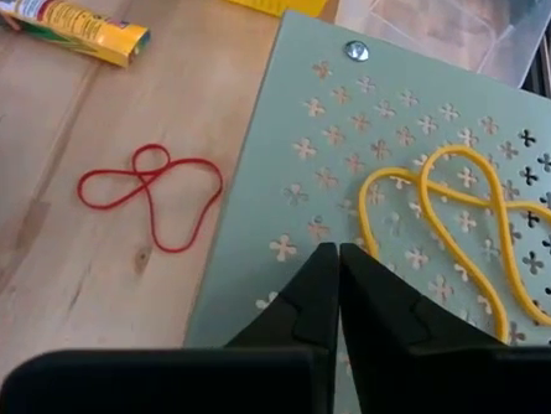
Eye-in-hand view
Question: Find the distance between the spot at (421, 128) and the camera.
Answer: 13.2 centimetres

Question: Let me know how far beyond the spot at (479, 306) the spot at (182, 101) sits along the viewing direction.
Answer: 18.4 centimetres

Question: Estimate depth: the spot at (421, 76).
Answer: 14.0 centimetres

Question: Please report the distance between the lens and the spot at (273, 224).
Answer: 11.1 centimetres

